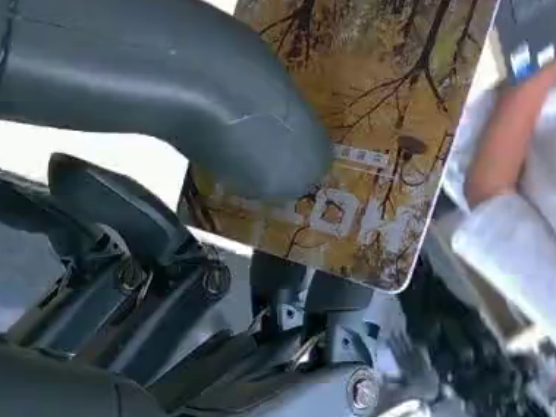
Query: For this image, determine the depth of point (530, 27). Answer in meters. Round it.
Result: 0.5
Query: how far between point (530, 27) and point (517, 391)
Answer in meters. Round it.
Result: 1.7
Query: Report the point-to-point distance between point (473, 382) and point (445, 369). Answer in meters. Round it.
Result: 0.1
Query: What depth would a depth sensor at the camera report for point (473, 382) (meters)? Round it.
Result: 1.9
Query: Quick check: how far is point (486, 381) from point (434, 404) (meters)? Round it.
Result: 0.2
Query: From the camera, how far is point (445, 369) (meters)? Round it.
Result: 1.9
